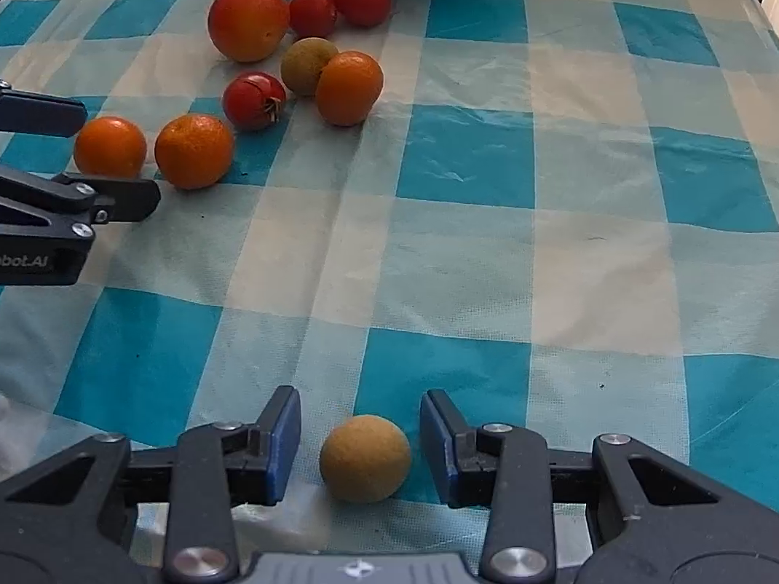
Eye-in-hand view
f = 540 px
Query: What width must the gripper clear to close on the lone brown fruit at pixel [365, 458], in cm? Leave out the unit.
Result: 2.6
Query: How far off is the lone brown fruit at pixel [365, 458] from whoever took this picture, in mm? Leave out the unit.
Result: 146
